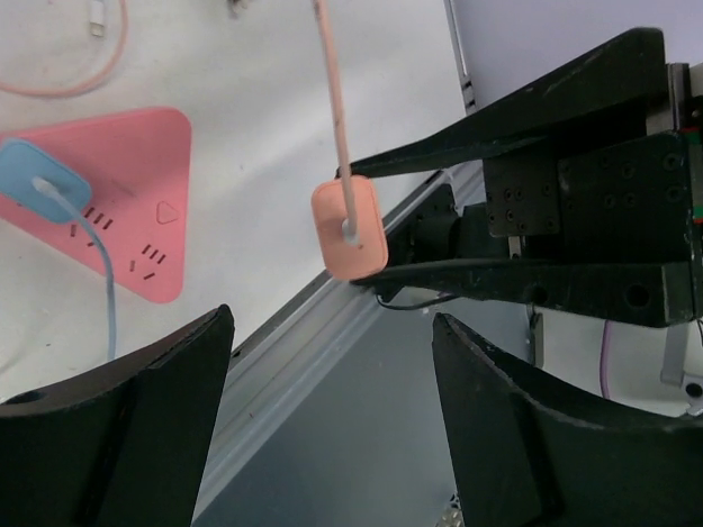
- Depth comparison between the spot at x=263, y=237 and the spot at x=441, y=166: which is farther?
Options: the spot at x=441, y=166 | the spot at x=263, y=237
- the spot at x=263, y=237
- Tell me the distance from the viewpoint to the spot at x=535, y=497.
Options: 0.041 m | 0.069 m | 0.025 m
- 0.069 m
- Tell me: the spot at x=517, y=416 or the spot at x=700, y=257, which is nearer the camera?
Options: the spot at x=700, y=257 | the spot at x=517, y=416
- the spot at x=517, y=416
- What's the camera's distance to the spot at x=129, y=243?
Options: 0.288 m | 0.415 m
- 0.288 m
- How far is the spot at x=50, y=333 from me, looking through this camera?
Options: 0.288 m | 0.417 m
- 0.288 m
